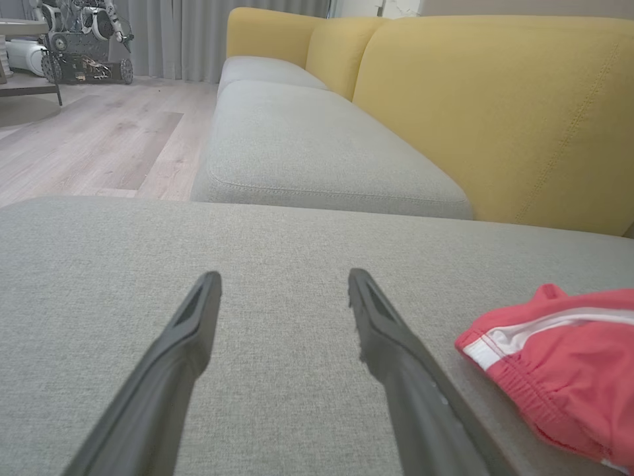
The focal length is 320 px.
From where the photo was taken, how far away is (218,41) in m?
3.22

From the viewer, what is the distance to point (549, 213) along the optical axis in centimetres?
65.1

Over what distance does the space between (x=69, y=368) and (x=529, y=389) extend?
0.912ft

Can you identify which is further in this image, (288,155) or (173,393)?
(288,155)

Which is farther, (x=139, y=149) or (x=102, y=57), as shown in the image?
(x=102, y=57)

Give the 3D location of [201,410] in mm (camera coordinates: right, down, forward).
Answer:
(-67, 101, 177)

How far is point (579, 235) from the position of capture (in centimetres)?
53.1

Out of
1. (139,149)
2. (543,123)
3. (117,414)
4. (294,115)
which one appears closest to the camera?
(117,414)

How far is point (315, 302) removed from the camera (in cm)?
26.7

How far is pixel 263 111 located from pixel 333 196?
1.528 feet

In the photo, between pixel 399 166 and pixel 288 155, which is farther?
pixel 399 166

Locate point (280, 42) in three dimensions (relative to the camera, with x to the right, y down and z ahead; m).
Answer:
(-0.288, -1.533, 2.551)

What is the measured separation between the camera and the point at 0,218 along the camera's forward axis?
0.32 metres

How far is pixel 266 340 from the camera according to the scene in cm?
22.6

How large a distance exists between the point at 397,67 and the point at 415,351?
1270 mm

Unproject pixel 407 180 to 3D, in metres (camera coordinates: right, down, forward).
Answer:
(0.177, -0.113, 0.665)

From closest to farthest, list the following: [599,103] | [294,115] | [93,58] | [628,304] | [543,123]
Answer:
[628,304] < [599,103] < [543,123] < [294,115] < [93,58]

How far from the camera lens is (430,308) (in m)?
0.28

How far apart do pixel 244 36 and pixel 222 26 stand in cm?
88.3

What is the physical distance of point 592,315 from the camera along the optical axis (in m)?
0.22

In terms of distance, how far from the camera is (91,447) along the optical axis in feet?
0.17

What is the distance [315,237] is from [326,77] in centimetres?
184.8

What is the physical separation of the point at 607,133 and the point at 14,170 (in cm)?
174.6
